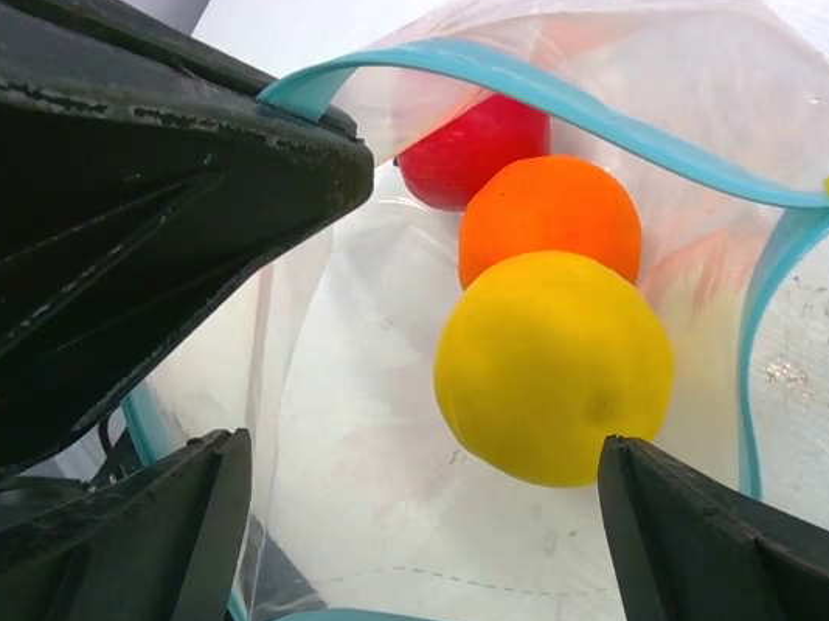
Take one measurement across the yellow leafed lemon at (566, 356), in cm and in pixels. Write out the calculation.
Actual size ~ 7.1 cm
Opposite edges: (456, 435), (643, 301)
Size in the image = sqrt((643 - 456)**2 + (435 - 301)**2) = 230 px
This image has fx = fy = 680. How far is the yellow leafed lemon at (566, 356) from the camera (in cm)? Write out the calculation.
Distance from the camera = focal length * actual size / size in the image = 680 * 7.1 / 230 = 21.0 cm
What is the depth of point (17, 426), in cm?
9.7
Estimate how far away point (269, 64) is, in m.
0.445
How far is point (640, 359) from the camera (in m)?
0.196
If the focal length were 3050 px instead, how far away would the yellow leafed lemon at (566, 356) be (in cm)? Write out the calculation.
Distance from the camera = focal length * actual size / size in the image = 3050 * 7.1 / 230 = 94.2 cm
